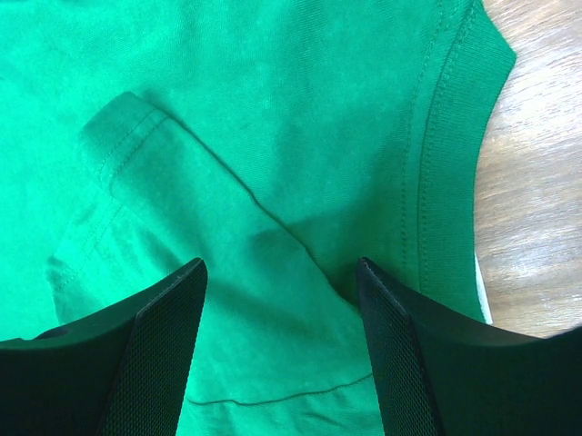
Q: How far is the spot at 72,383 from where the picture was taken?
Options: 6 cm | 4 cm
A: 6 cm
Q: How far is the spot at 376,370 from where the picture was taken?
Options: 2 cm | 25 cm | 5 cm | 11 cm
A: 11 cm
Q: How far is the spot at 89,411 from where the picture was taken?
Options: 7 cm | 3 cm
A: 7 cm
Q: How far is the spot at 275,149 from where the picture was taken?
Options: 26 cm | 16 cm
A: 16 cm
